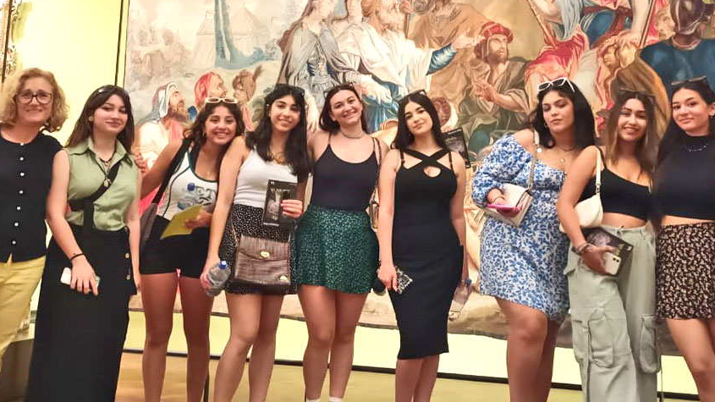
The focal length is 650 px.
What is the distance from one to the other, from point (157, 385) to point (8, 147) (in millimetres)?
1509

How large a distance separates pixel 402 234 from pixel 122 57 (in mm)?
5321

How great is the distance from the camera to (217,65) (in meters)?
7.19

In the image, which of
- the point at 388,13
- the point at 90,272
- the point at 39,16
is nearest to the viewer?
the point at 90,272

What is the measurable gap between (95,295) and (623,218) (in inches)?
98.7

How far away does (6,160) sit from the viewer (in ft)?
9.63

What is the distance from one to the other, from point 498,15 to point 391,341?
10.9 feet

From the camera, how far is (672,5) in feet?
19.1

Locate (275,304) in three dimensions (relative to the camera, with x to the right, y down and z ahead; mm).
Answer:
(-435, 548, 3429)

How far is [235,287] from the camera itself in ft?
10.9

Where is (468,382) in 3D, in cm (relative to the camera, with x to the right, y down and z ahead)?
(101, 164, 586)

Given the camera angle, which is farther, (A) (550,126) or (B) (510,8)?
(B) (510,8)

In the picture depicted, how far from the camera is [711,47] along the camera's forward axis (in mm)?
5652

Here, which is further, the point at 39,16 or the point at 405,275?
the point at 39,16

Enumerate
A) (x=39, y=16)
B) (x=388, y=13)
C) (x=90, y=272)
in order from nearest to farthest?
(x=90, y=272)
(x=39, y=16)
(x=388, y=13)

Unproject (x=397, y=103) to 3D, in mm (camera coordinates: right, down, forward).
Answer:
(399, -977, 6515)

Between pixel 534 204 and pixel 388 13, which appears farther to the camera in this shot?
pixel 388 13

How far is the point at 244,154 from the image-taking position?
11.3 feet

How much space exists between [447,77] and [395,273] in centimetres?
343

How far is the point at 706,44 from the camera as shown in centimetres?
568

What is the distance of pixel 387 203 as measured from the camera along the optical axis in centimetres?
348

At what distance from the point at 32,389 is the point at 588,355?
101 inches

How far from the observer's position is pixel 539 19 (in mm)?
6177
